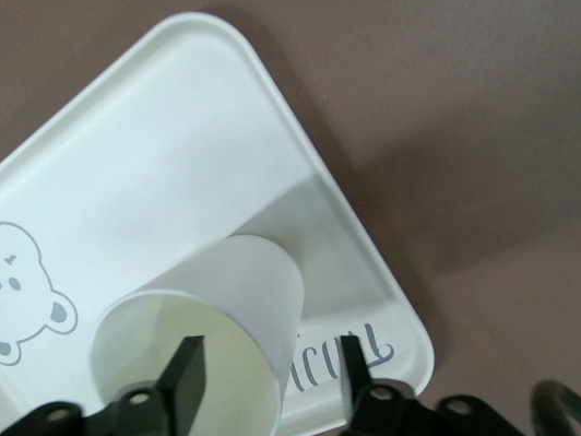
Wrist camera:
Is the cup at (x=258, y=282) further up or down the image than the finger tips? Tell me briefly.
In the image, the cup at (x=258, y=282) appears further up.
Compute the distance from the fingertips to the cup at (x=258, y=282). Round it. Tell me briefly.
Something like 3cm.
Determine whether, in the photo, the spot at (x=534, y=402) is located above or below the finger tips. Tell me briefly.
The spot at (x=534, y=402) appears below the finger tips in the photo.
